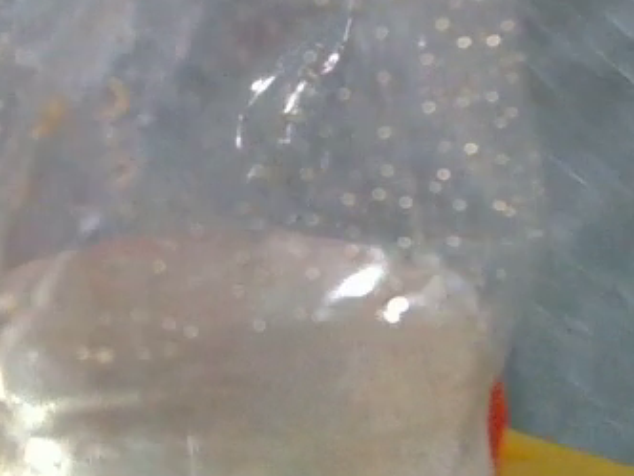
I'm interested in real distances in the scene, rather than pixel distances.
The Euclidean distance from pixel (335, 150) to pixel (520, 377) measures 3 inches.
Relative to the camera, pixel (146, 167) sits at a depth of 8 inches.
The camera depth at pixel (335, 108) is 7 inches.
